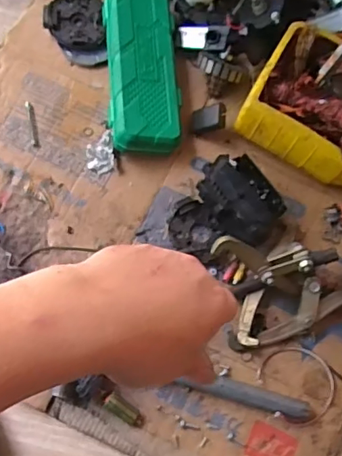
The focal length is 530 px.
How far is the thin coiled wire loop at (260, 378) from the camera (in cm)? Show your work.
Edge pixels: (268, 354), (331, 407)
Actual span ≈ 10.9 cm
Span in the image = √((331 - 268)² + (407 - 354)²) = 82 px
Distance from the camera = focal length · actual span / span in the image = 530 · 10.9 / 82 = 70.5 cm
